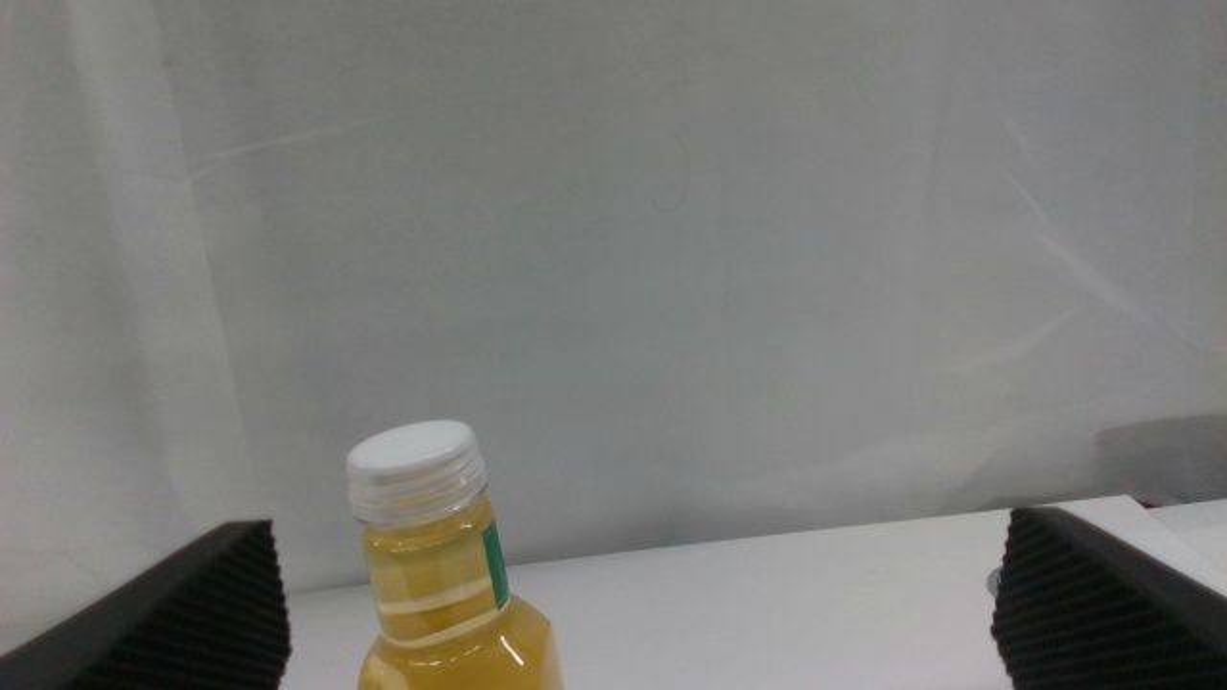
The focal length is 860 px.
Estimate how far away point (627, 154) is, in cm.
53.0
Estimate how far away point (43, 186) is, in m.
0.53
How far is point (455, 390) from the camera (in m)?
0.58
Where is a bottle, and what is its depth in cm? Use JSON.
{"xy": [466, 639], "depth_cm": 24.8}
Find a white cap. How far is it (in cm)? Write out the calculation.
Location: (415, 468)
Opposite edges: (349, 489), (482, 459)
Size in the image = √((482 − 349)² + (489 − 459)²) = 136 px
Real size ≈ 3.8 cm
Depth = focal length × real size ÷ size in the image = 860 × 3.8 ÷ 136 = 24.0 cm
